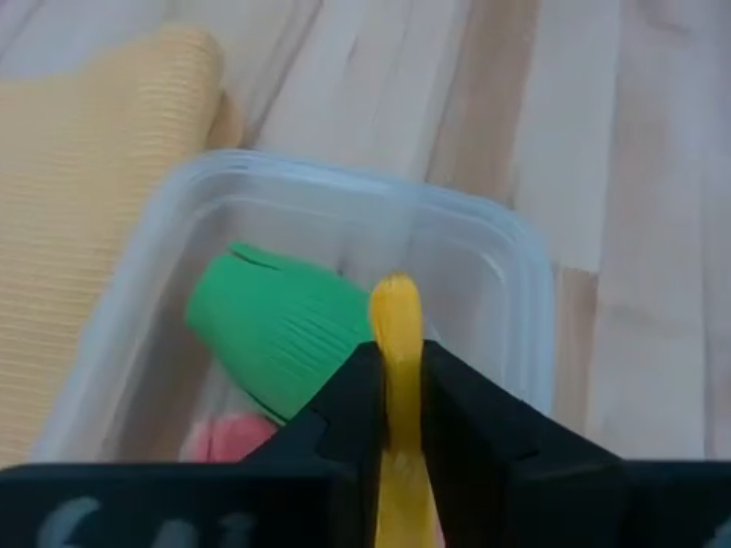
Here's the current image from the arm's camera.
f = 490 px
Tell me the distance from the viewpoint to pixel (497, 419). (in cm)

~6.9 centimeters

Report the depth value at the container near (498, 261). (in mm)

~155 millimeters

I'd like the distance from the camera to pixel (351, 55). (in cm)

~24.7 centimeters

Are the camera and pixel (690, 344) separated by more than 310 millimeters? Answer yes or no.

no

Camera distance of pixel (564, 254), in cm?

~20.9 centimeters

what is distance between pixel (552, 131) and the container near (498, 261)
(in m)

~0.112 meters

